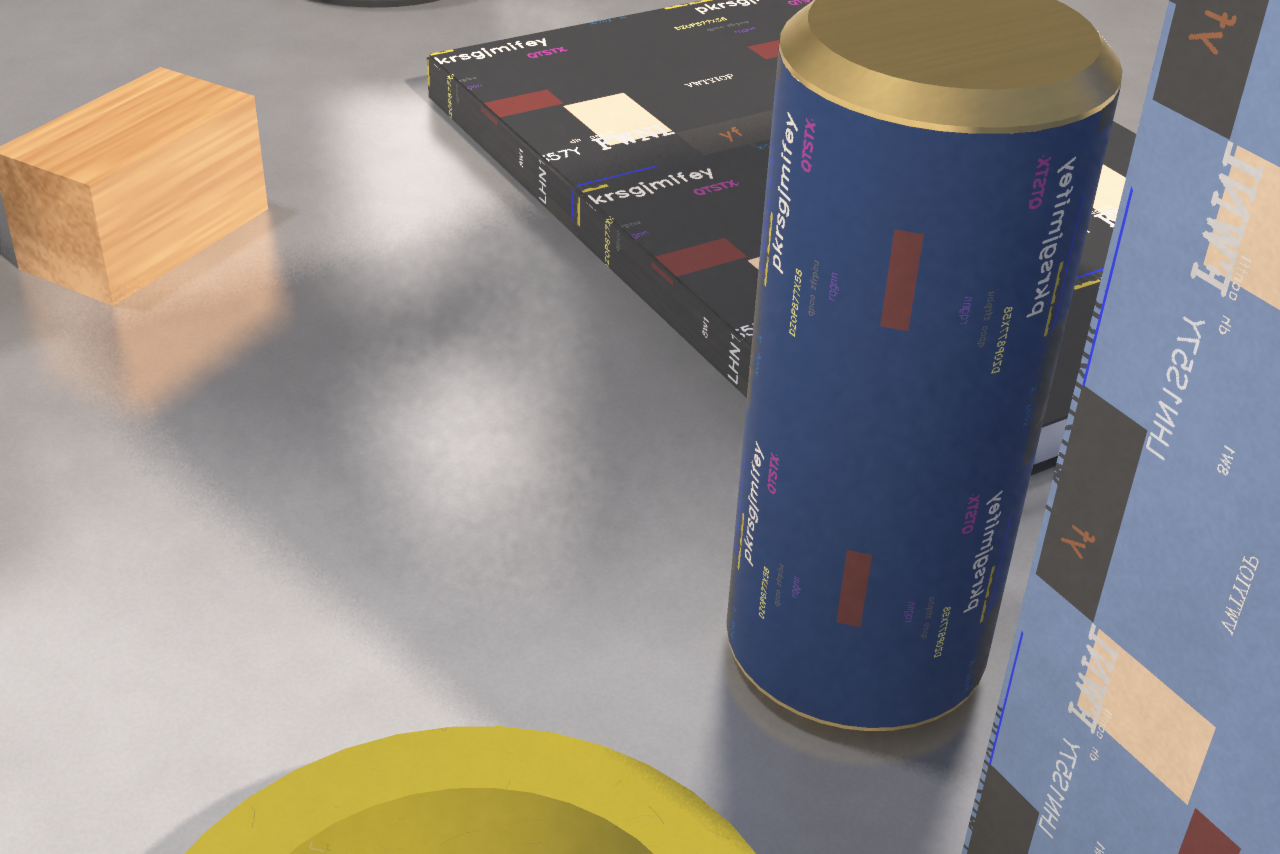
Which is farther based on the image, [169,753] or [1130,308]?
[169,753]

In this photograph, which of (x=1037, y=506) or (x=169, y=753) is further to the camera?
(x=1037, y=506)

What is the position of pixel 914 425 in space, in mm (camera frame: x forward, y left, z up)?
(258, -45, 0)

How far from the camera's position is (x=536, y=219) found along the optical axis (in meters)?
0.46

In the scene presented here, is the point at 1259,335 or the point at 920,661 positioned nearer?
the point at 1259,335

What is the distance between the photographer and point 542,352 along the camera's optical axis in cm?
40.7

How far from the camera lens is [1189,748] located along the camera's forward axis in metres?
0.19

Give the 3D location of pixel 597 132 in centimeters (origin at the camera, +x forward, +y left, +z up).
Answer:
(47.5, 1.3, 8.8)

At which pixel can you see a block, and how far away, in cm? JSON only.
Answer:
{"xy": [132, 183], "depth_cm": 40.9}

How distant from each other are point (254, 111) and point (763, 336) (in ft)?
0.74

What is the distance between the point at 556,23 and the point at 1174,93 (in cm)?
44.1

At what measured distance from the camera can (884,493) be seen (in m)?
0.27

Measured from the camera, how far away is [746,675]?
31.2 centimetres

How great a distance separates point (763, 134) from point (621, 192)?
2.27 inches

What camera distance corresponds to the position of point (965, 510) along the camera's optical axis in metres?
0.27

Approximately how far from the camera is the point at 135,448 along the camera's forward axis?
370mm

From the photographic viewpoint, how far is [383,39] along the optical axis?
1.841ft
